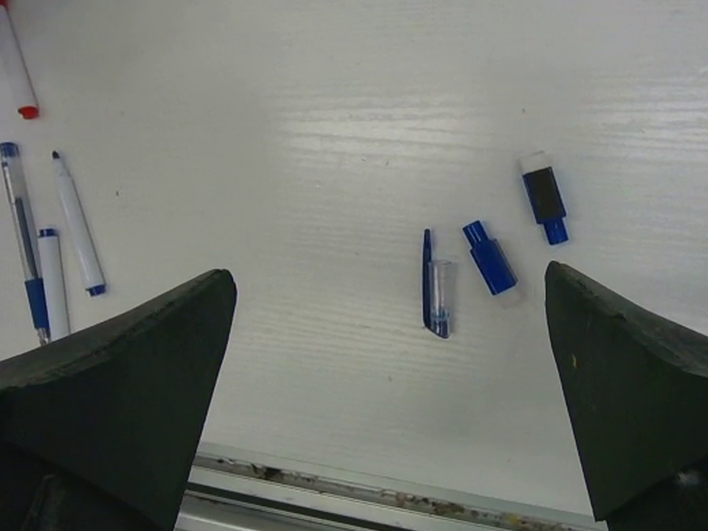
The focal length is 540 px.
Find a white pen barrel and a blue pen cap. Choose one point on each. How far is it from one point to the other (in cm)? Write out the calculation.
White pen barrel: at (81, 238), depth ≈ 30.8 cm
Blue pen cap: at (487, 254), depth ≈ 23.7 cm
Gap across the image ≈ 22.3 cm
Depth gap = 30.8 - 23.7 = 7.1 cm
Distance = √(gap across the image² + depth gap²) = √(22.3² + 7.1²) = 23.4 cm
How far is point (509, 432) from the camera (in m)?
0.248
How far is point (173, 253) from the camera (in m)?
0.295
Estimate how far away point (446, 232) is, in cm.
25.4
